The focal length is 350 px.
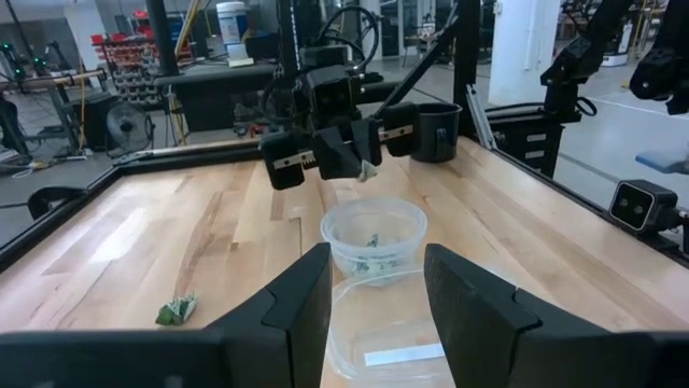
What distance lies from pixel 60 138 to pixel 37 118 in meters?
0.495

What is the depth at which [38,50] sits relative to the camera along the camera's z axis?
3.389 m

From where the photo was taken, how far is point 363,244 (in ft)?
1.325

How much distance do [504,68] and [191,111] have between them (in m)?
2.940

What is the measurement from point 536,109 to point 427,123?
38.5 centimetres

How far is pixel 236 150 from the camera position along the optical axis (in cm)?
73.2

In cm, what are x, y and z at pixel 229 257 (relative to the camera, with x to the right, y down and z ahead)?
(-14.0, 7.0, 41.4)

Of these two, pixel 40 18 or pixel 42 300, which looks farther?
pixel 40 18

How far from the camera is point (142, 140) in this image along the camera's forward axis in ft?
10.725

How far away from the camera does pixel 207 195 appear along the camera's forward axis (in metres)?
0.574

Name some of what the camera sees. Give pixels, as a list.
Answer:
- cup (374,239)

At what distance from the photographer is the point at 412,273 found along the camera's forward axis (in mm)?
361

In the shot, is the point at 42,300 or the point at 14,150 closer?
the point at 42,300

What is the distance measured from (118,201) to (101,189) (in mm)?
73

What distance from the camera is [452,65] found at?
735 mm

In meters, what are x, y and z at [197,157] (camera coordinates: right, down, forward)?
(-0.305, -0.082, 0.707)

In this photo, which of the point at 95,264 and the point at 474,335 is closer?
the point at 474,335

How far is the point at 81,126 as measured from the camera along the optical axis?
10.324 feet
